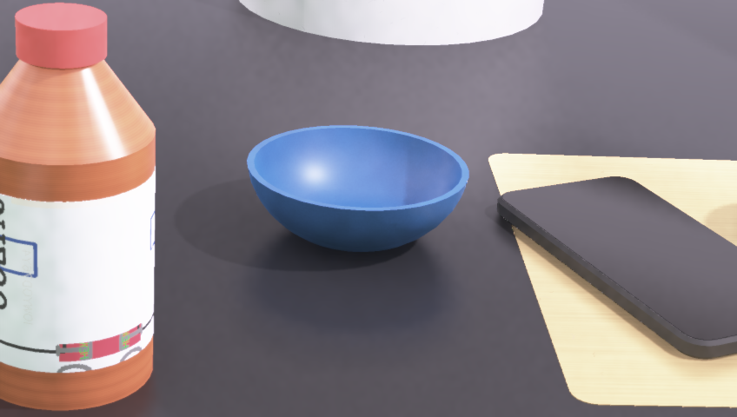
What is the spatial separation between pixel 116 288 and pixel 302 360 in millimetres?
86

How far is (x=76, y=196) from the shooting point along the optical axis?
55.9 centimetres

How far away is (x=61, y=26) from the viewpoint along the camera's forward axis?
556 mm

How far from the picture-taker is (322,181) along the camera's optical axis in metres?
0.765

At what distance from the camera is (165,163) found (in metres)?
0.800

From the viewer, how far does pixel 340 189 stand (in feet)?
2.513

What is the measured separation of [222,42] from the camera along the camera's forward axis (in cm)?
97.0

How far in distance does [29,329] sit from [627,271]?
25.5 cm

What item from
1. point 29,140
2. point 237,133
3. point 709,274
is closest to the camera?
point 29,140

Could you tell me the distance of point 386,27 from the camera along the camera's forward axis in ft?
3.216

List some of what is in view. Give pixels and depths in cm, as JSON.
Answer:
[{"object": "bottle", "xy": [73, 218], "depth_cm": 56.2}]

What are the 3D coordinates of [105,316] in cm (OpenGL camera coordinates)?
(-9.0, -3.7, -58.2)

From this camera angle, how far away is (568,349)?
65.3cm

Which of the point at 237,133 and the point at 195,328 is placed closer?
the point at 195,328

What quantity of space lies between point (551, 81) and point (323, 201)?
23.0 cm

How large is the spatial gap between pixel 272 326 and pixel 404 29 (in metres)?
0.362

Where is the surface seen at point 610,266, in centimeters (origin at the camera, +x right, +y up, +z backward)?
(10.0, -2.4, -70.5)

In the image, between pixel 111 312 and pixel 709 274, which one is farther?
pixel 709 274
